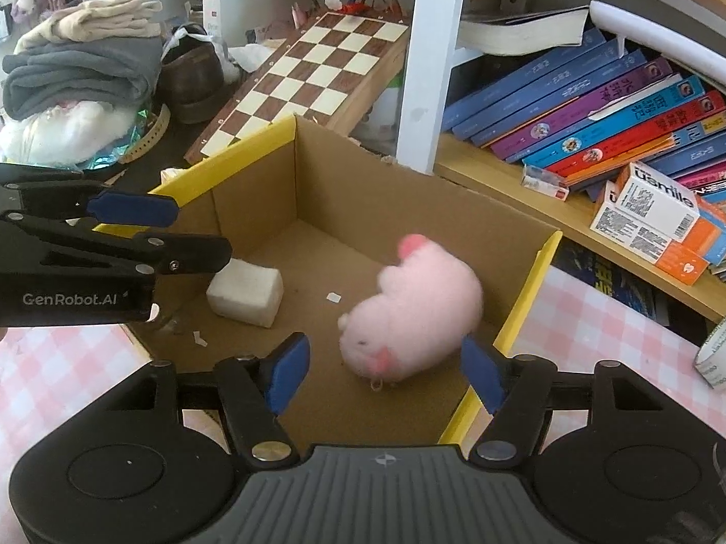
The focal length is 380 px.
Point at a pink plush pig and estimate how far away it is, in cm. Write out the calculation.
Pixel: (397, 334)
Endpoints: (365, 377), (458, 260)
Size in pixels = sqrt((458 - 365)^2 + (377 - 260)^2) = 149 px
Physical size ≈ 10.1 cm
Distance from the camera = focal length * physical size / size in pixels = 380 * 10.1 / 149 = 25.8 cm
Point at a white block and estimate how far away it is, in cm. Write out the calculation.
Pixel: (246, 292)
Endpoints: (237, 320), (252, 264)
Size in pixels = sqrt((252 - 237)^2 + (320 - 264)^2) = 58 px
Physical size ≈ 4.6 cm
Distance from the camera = focal length * physical size / size in pixels = 380 * 4.6 / 58 = 30.1 cm
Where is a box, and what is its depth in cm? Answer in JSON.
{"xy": [613, 223], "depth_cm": 34.4}
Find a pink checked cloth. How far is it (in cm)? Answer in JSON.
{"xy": [576, 327], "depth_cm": 32.4}
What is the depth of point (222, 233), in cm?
30.0
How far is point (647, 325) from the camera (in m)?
0.33
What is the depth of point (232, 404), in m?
0.07
